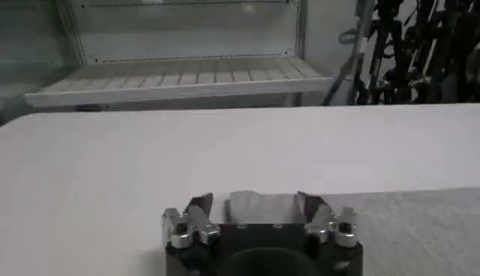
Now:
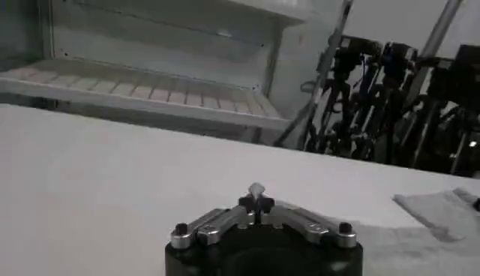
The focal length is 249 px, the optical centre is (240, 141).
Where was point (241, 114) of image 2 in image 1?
[277, 81]
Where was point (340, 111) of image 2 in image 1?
[392, 55]
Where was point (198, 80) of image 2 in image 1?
[226, 57]
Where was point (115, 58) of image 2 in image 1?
[141, 53]
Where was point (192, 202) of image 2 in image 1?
[234, 184]
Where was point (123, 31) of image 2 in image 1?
[142, 23]
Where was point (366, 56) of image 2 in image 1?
out of view
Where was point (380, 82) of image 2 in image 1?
[442, 8]
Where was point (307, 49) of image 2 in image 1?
out of view
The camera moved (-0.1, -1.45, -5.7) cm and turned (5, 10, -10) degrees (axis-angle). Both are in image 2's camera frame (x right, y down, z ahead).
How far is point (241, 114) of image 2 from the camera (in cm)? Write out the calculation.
Same point in image 1: (277, 81)
Lens distortion: small
Without the rotation = (277, 81) rotated by (-5, -10, 10) degrees = (241, 108)
Disparity in y = 108 - 114 = -6 px, too small to triangulate
Estimated depth ≈ 84.3 cm
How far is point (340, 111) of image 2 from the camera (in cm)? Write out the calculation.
Same point in image 1: (392, 55)
Lens distortion: small
Without the rotation = (392, 55) rotated by (-5, -10, 10) degrees = (345, 106)
Disparity in x = 345 - 340 = 5 px, too small to triangulate
Estimated depth ≈ 96.9 cm
